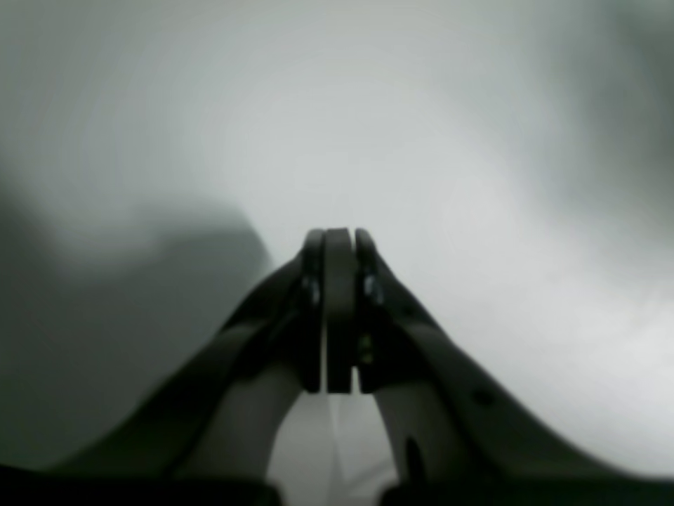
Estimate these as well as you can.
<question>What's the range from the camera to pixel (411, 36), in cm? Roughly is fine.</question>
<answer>About 17 cm</answer>
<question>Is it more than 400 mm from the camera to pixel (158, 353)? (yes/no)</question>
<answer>No</answer>
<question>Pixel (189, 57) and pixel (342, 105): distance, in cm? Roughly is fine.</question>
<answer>About 8 cm</answer>
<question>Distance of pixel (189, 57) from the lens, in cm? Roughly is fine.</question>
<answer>About 18 cm</answer>
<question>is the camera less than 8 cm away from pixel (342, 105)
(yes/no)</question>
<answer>No</answer>
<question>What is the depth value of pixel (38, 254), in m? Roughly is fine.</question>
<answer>About 0.18 m</answer>
